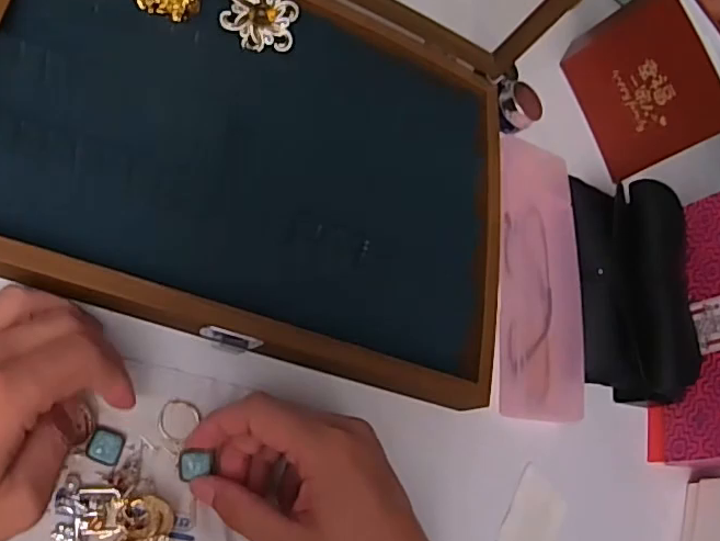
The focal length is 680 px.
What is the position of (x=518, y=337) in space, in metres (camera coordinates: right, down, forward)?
(0.113, 0.045, 0.466)

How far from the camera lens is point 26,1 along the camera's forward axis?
0.327 metres

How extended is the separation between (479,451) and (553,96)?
1.138 ft

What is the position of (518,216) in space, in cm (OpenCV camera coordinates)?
(12.0, -4.0, 49.6)

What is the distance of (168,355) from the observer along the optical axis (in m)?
0.342

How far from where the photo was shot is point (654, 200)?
0.531 metres

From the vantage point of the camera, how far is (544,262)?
0.492 m

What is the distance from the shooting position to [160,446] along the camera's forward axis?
328mm

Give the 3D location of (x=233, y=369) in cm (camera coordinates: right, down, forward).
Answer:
(-6.8, 5.4, 35.8)

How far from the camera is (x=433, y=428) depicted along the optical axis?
42.8 cm

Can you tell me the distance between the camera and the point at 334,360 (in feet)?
1.218

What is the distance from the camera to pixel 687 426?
0.523 metres

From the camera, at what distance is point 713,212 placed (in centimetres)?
54.2
